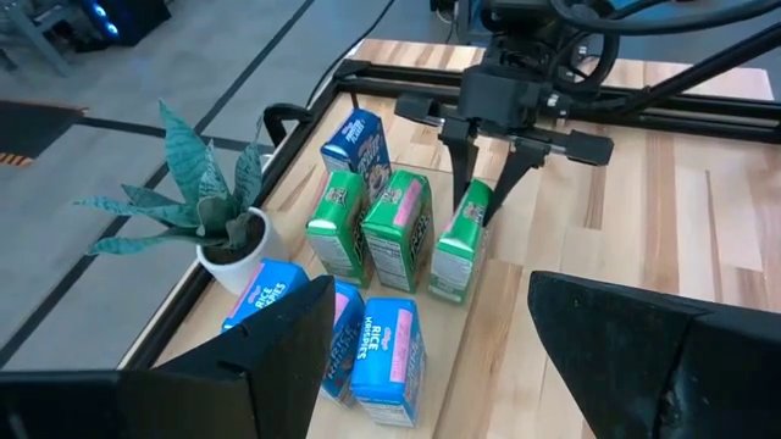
**How far should I advance the hand so its fingertips are level with the blue cereal box at (388, 371)?**
134 mm

**The gripper tips — how far from the green cereal box at (397, 223)?**
256 mm

**Do I correct left or right to get aligned with the blue cereal box at (388, 371)?**
left

